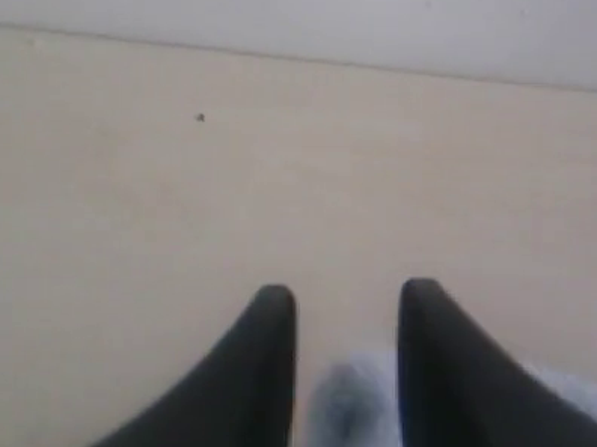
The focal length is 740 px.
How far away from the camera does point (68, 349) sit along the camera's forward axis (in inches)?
11.88

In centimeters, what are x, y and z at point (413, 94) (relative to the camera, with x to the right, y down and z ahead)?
(6.5, -7.4, 41.4)

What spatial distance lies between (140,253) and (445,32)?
0.206 metres

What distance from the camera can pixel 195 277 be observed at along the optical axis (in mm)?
328

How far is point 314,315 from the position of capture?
322 millimetres

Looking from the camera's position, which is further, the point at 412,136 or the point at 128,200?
the point at 412,136

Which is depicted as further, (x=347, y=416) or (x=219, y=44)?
(x=219, y=44)

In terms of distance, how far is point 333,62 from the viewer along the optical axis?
0.421 m

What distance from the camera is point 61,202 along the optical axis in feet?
1.111

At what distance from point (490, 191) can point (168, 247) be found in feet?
0.541

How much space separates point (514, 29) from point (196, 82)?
0.586ft

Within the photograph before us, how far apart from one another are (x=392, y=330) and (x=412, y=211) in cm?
7.1

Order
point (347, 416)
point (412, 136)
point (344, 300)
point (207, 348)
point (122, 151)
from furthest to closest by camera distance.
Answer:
point (412, 136), point (122, 151), point (344, 300), point (347, 416), point (207, 348)

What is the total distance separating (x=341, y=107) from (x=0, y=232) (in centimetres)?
17.9

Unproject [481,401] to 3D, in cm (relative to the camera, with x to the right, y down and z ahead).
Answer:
(2.0, 1.9, 8.1)

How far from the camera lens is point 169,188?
352 millimetres

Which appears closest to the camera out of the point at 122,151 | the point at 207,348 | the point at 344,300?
the point at 207,348

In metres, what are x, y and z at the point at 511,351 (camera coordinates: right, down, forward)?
(0.093, 0.055, 0.322)

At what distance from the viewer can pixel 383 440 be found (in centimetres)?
27.9

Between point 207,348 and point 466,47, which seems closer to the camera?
point 207,348

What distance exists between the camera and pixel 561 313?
0.337 m

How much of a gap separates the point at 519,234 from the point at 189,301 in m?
0.163

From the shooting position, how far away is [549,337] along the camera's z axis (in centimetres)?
32.8
